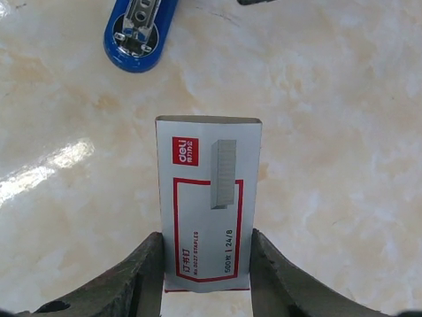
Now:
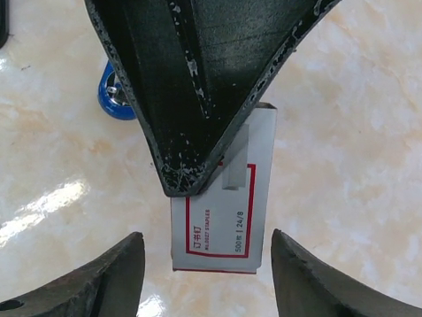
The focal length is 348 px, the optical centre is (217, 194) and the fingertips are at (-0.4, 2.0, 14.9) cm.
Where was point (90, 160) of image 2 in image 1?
[94, 117]
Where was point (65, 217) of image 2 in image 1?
[66, 180]
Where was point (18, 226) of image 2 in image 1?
[14, 187]
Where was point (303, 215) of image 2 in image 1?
[325, 188]
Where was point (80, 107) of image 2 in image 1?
[83, 55]
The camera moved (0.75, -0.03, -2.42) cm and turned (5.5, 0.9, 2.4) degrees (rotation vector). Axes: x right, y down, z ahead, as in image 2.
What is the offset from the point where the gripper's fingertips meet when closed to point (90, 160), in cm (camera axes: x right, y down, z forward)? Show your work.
Match in image 1: (94, 117)
Lens distortion: small
With the camera's turn undone = (94, 117) rotated by (-5.5, -0.9, -2.4) degrees = (87, 156)
Disparity in y = 156 - 160 = -4 px, too small to triangulate
Depth by eye ~ 24.6 cm
Right of the camera = (x - centre x) * depth / focal length = (90 - 217) * 24.6 / 348 = -9.0 cm
Down from the camera = (y - centre y) * depth / focal length = (160 - 194) * 24.6 / 348 = -2.4 cm
From the fingertips = (right, down, depth) - fingertips = (-9.0, -2.4, 24.6) - (-0.4, 2.0, 14.9) = (-8.6, -4.4, 9.7) cm
Between the fingers? no
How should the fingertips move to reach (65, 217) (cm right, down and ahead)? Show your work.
Match in image 1: (66, 180)
Lens distortion: small
With the camera's turn undone = (66, 180) rotated by (-5.5, -0.9, -2.4) degrees = (59, 220)
Disparity in x = 59 - 65 = -6 px, too small to triangulate
Depth by eye ~ 23.7 cm
Right of the camera ~ -10.5 cm
Down from the camera ~ 1.6 cm
From the fingertips = (right, down, depth) - fingertips = (-10.5, 1.6, 23.7) - (-0.4, 2.0, 14.9) = (-10.1, -0.4, 8.8) cm
Between the fingers? no
